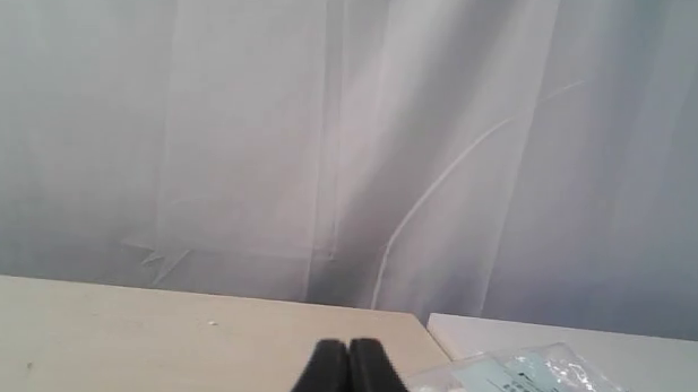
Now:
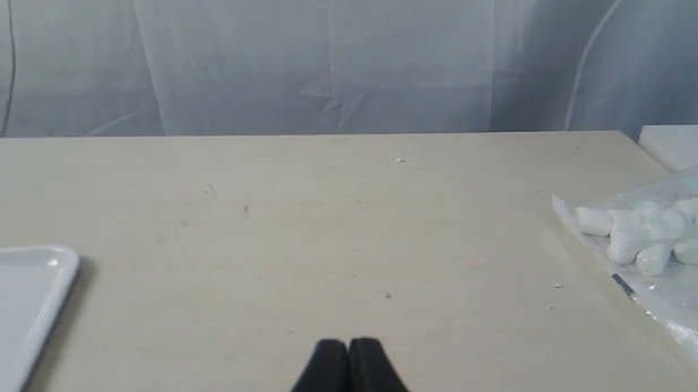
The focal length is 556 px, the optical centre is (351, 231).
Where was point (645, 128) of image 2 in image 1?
[432, 315]
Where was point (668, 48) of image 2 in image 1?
[453, 250]
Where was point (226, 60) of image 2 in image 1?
[44, 199]
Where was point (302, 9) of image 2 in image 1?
[137, 166]
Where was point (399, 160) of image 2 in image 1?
[212, 324]
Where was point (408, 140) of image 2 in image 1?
[225, 304]
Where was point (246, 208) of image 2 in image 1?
[29, 364]
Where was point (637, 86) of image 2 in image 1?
[430, 278]
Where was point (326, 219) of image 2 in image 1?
[121, 384]
